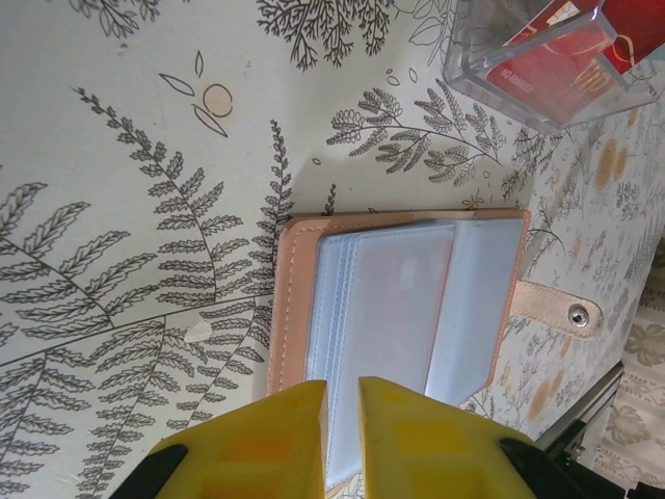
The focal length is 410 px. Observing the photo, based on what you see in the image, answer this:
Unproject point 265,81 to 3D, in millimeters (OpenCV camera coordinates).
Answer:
(-18, -42, 100)

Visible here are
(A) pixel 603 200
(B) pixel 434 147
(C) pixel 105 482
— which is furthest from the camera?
(A) pixel 603 200

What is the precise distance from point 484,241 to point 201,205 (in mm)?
128

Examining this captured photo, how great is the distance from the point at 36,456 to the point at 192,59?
0.304 feet

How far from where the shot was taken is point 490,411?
0.897 ft

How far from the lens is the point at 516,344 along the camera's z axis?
275mm

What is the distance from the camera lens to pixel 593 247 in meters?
0.343

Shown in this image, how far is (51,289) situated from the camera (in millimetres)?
81

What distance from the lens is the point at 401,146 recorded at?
0.141 metres

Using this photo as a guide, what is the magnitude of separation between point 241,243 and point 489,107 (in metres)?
0.125

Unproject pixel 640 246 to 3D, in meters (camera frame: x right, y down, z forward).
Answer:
(0.369, -0.004, 0.485)

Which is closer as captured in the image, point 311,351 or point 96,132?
point 96,132

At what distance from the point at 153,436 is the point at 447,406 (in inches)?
3.03

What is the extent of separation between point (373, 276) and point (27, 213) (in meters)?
0.090

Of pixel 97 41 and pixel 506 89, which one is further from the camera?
pixel 506 89

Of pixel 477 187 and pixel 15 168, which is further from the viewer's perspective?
pixel 477 187

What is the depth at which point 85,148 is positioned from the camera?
7.8 centimetres

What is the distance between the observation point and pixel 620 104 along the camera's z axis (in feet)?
0.603

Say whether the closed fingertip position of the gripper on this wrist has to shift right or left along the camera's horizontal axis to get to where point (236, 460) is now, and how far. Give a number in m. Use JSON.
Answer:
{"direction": "left", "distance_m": 0.017}

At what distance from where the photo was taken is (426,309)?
158 millimetres

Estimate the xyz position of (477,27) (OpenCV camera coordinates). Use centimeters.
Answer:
(5.3, -8.3, 15.0)

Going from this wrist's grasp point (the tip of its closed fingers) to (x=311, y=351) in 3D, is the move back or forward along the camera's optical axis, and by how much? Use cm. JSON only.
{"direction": "forward", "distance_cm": 3.0}

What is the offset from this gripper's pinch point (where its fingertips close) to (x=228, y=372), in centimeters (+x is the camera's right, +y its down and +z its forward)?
(-3.3, 0.1, 2.2)

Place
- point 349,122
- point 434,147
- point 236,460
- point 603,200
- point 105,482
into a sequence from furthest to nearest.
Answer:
1. point 603,200
2. point 434,147
3. point 349,122
4. point 105,482
5. point 236,460

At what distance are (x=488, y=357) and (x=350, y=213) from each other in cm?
13.4

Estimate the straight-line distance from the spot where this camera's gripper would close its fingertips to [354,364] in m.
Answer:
0.042

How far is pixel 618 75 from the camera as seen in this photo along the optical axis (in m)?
0.157
